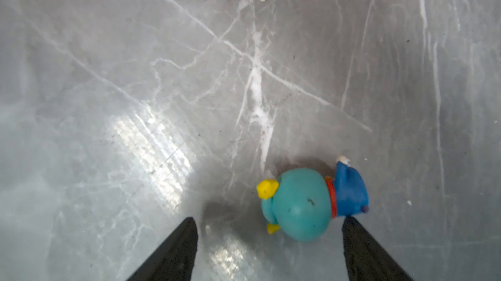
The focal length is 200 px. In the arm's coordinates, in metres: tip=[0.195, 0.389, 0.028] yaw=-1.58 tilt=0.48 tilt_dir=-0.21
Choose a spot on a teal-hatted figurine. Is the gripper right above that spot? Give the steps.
Teal-hatted figurine: pixel (305, 199)
Where the gripper would land: (270, 223)
Offset right in the image ≈ 0.014 m
Offset up in the image ≈ 0.016 m
Image right, in the arm's axes = (cos(yaw), sin(yaw)) = (cos(-1.58), sin(-1.58)) = (-0.009, -1.000)
Image up, in the arm's axes = (-sin(yaw), cos(yaw)) = (1.000, -0.009)
Move = offset right × image right + offset up × image up = 0.014 × (-0.009, -1.000) + 0.016 × (1.000, -0.009) = (0.016, -0.014) m
Target = tip + move = (0.195, 0.389) + (0.016, -0.014) = (0.211, 0.375) m
Distance to move = √(0.016² + (-0.014)²) = 0.021 m
Lined up (within 0.02 m)? 0.021 ≥ 0.02, so no
